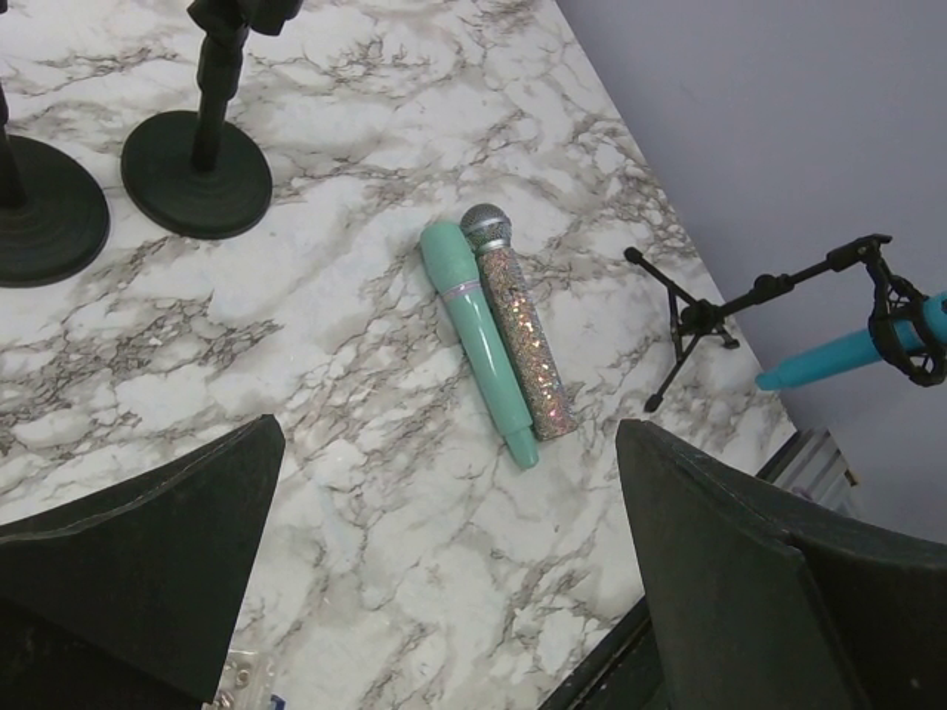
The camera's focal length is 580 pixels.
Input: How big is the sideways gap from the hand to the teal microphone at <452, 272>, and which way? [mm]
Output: Probably 16 millimetres left.
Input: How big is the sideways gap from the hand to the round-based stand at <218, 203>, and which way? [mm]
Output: Probably 197 millimetres left.
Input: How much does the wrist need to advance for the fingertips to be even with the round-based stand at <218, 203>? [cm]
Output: Close to 30.4 centimetres.
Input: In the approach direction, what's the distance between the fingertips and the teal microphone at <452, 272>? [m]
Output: Still 0.311 metres.
